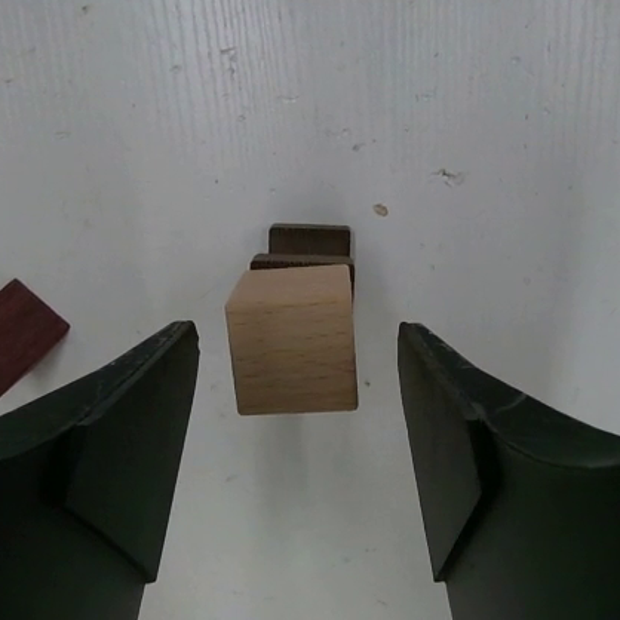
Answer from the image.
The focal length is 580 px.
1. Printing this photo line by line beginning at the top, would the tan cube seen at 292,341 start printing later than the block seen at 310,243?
yes
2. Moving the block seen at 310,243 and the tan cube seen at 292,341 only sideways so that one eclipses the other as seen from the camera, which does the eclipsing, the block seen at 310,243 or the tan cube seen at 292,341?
the tan cube
